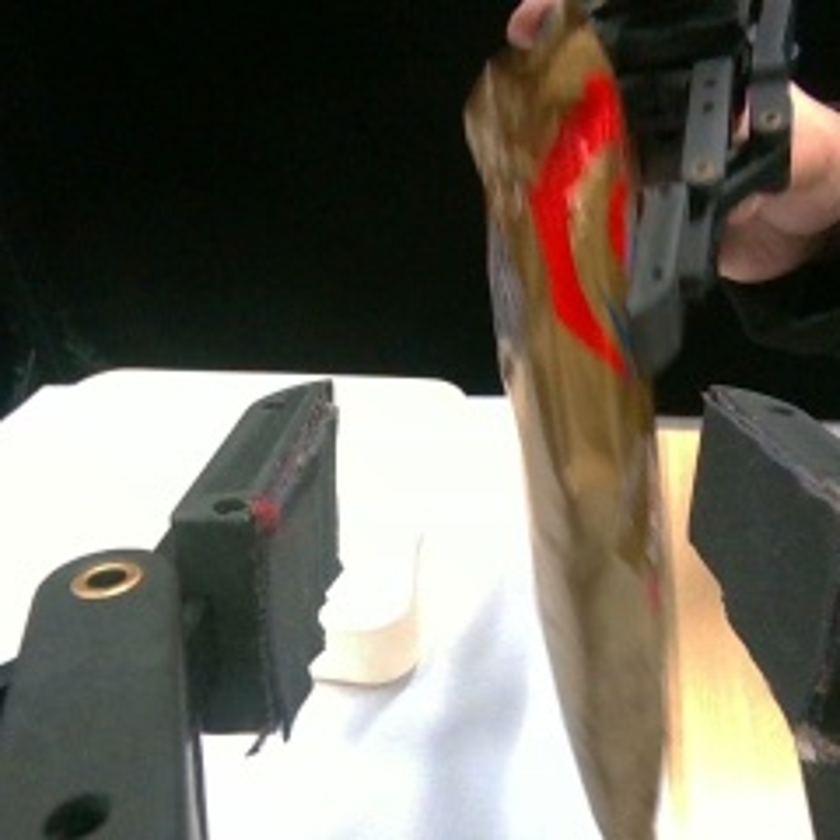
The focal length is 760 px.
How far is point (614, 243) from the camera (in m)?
0.131
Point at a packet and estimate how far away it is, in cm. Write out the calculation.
Pixel: (593, 638)
Opposite edges: (520, 432), (652, 412)
Size in the image = √((652 − 520)² + (432 − 412)²) = 134 px
True size ≈ 2.5 cm
Depth = focal length × true size ÷ size in the image = 760 × 2.5 ÷ 134 = 14.2 cm
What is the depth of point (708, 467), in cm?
11.2
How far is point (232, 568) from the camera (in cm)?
7.0
